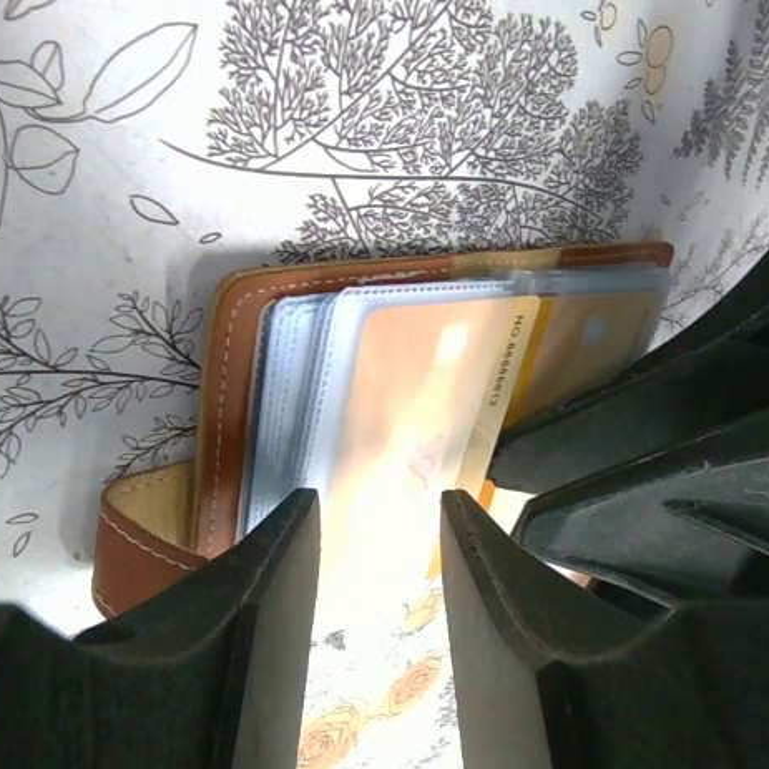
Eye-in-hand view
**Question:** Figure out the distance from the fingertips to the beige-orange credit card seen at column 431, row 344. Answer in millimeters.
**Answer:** roughly 35 millimeters

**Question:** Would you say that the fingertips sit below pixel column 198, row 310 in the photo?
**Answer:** yes

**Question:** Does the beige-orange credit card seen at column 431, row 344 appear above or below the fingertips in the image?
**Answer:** above

